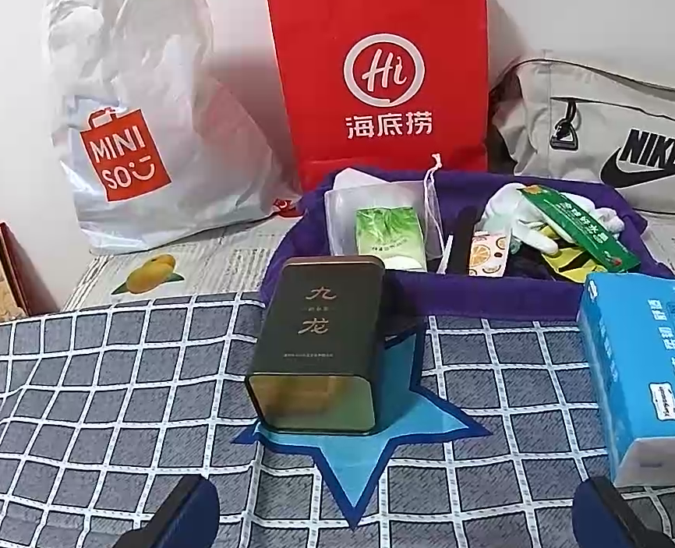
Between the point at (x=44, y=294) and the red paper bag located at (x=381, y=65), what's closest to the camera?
the red paper bag located at (x=381, y=65)
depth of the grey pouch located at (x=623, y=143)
18.5 inches
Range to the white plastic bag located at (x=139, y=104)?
16.6 inches
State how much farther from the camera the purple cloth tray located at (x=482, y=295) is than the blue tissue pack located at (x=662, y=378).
5.2 inches
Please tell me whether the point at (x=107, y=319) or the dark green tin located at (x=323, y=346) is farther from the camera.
the point at (x=107, y=319)
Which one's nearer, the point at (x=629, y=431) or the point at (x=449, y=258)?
the point at (x=629, y=431)
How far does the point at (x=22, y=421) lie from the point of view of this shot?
13.6 inches
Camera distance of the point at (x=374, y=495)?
10.3 inches
